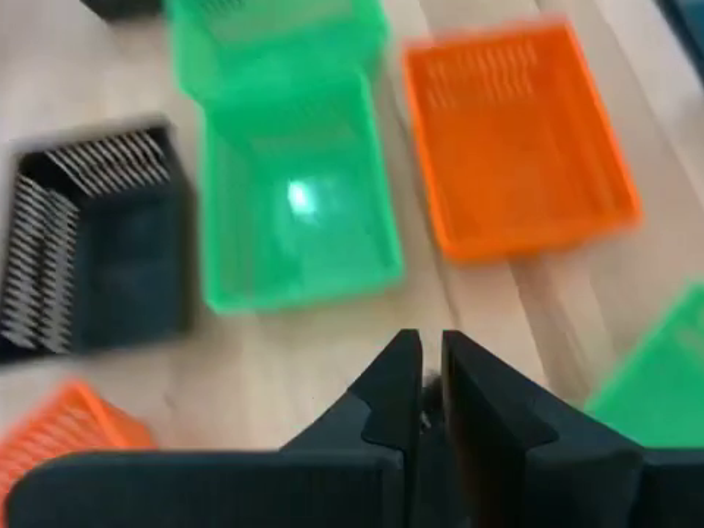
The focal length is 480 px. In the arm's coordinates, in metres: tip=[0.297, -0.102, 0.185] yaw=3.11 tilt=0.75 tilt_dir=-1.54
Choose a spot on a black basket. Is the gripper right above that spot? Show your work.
Black basket: pixel (93, 279)
Where the gripper would land: (425, 426)
Error right in the image ≈ -0.237 m
Error up in the image ≈ 0.102 m
Image right, in the arm's axes = (cos(yaw), sin(yaw)) = (cos(3.11), sin(3.11)) = (-1.000, 0.032)
Image up, in the arm's axes = (-sin(yaw), cos(yaw)) = (-0.032, -1.000)
Move = error right × image right + error up × image up = -0.237 × (-1.000, 0.032) + 0.102 × (-0.032, -1.000) = (0.234, -0.110) m
Target = tip + move = (0.297, -0.102) + (0.234, -0.110) = (0.531, -0.212) m
Distance to move = √(0.234² + (-0.110)²) = 0.259 m
Lined up (within 0.02 m)? 0.259 ≥ 0.02, so no
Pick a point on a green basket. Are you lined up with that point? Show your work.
Green basket: pixel (301, 247)
Where the gripper would land: (425, 426)
Error right in the image ≈ -0.085 m
Error up in the image ≈ 0.121 m
Image right, in the arm's axes = (cos(yaw), sin(yaw)) = (cos(3.11), sin(3.11)) = (-1.000, 0.032)
Image up, in the arm's axes = (-sin(yaw), cos(yaw)) = (-0.032, -1.000)
Move = error right × image right + error up × image up = -0.085 × (-1.000, 0.032) + 0.121 × (-0.032, -1.000) = (0.081, -0.124) m
Target = tip + move = (0.297, -0.102) + (0.081, -0.124) = (0.378, -0.226) m
Distance to move = √(0.081² + (-0.124)²) = 0.148 m
Lined up (within 0.02 m)? 0.148 ≥ 0.02, so no
